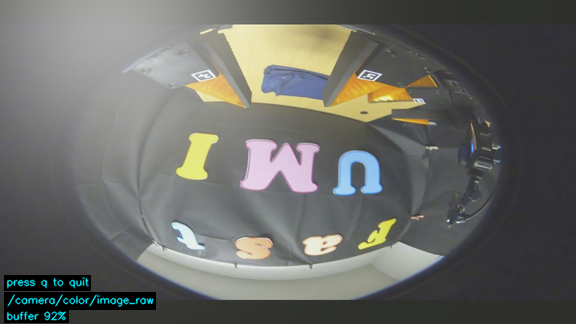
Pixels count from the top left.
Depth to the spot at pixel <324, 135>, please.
Roughly 31.6 inches from the viewpoint.
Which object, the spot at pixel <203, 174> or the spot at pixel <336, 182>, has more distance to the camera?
It would be the spot at pixel <336, 182>.
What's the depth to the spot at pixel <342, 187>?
Roughly 31.4 inches.
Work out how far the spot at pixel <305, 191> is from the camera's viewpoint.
The depth is 30.1 inches.
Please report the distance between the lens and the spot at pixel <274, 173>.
29.2 inches, roughly.
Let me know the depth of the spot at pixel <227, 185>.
Its depth is about 27.7 inches.
